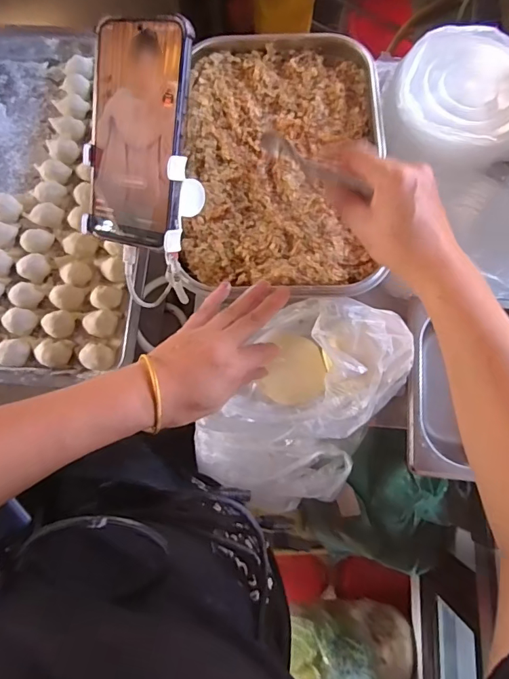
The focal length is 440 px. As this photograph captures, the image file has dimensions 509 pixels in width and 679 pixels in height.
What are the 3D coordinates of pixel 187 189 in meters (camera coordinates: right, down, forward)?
(-0.058, -0.131, 0.368)

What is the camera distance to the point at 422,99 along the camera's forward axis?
44.7 centimetres

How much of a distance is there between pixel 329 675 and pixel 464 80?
2.770 ft

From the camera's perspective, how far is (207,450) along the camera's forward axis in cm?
68.4

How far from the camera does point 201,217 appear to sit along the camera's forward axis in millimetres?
435

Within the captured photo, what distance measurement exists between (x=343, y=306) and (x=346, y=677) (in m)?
0.65

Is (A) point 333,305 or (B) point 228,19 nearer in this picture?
(A) point 333,305

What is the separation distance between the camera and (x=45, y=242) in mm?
538

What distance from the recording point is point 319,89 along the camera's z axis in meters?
0.48

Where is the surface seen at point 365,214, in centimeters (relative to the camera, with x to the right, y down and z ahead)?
(8.6, -9.8, 33.3)

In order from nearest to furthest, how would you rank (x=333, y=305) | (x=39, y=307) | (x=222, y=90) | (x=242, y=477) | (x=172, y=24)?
1. (x=172, y=24)
2. (x=333, y=305)
3. (x=222, y=90)
4. (x=39, y=307)
5. (x=242, y=477)

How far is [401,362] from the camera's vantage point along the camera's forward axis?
43.1 cm

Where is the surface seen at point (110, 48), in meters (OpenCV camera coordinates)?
(-0.105, -0.213, 0.297)

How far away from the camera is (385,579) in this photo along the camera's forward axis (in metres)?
0.90

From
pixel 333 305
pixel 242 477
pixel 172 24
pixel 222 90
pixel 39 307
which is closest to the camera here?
pixel 172 24

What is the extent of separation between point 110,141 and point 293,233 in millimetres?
192

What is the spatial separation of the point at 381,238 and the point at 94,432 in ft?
0.82

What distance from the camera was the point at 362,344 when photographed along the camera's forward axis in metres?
0.42

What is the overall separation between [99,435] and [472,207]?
0.46 metres

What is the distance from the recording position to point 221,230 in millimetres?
435

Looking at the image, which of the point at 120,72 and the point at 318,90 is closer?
the point at 120,72

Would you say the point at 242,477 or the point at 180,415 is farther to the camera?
the point at 242,477

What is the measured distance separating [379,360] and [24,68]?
0.65m
